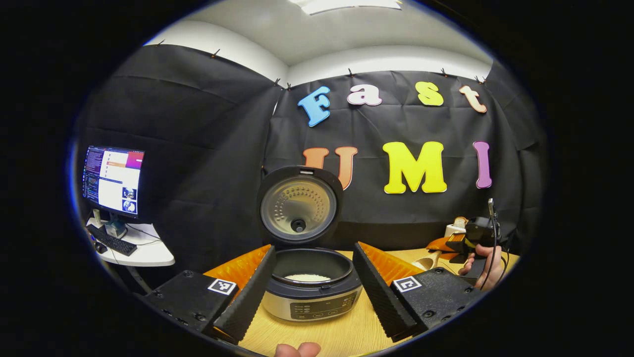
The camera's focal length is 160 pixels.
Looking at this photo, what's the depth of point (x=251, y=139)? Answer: 97.1 cm
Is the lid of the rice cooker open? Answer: Yes, the lid of the rice cooker is open.
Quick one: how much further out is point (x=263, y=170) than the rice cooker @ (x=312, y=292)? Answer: 82.4 cm
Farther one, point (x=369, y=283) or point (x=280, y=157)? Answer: point (x=280, y=157)
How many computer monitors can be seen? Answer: There is one computer monitor.
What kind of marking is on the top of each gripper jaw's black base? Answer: A black-and-white square marker
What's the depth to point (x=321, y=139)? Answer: 95.7 cm
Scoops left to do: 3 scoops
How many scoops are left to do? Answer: 3 scoops
